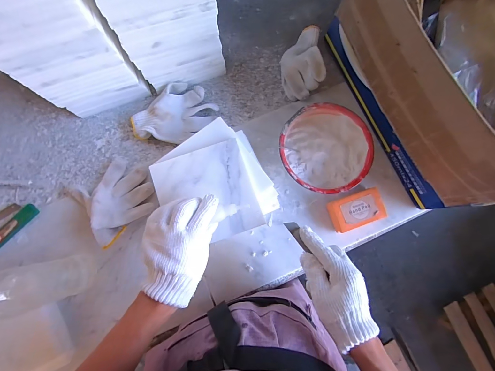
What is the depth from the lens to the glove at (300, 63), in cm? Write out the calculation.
Opposite edges: (315, 25), (292, 101)
Physical size across the view ≈ 16.3 cm
Size in pixels = √((315 − 292)² + (101 − 25)²) = 79 px
Focal length ≈ 240 px
Depth = focal length × physical size ÷ size in pixels = 240 × 16.3 ÷ 79 = 49.5 cm
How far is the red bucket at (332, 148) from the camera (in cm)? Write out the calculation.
Opposite edges: (279, 148), (374, 148)
Physical size across the view ≈ 18.5 cm
Size in pixels = 374 − 279 = 95 px
Depth = focal length × physical size ÷ size in pixels = 240 × 18.5 ÷ 95 = 46.7 cm
